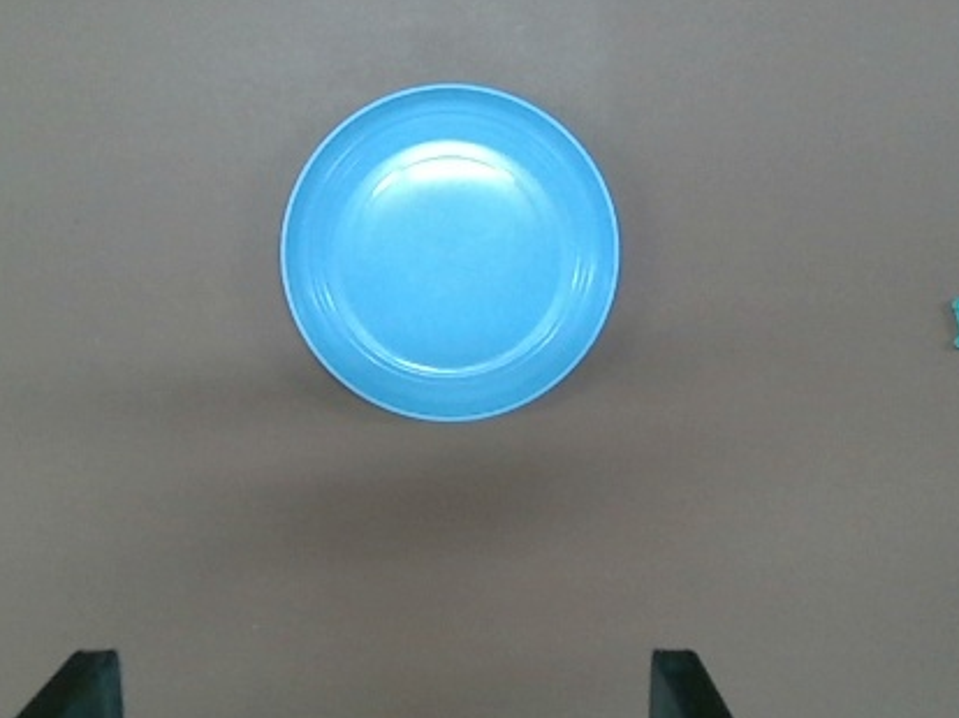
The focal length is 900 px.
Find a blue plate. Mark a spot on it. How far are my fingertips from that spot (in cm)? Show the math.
Where the fingertips would meet: at (388, 669), depth ≈ 16.4 cm
Blue plate: at (450, 225), depth ≈ 53.8 cm
Forward = object depth - fingertip depth = 53.8 - 16.4 = 37.4 cm
Right of the fingertips ≈ 1.4 cm
Down from the fingertips ≈ -12.4 cm
Straight-line distance = sqrt(forward^2 + right^2 + down^2) = sqrt(37.4^2 + 1.4^2 + (-12.4)^2) = 39.4 cm
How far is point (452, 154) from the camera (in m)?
0.53
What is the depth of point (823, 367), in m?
0.57
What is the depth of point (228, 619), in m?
0.58
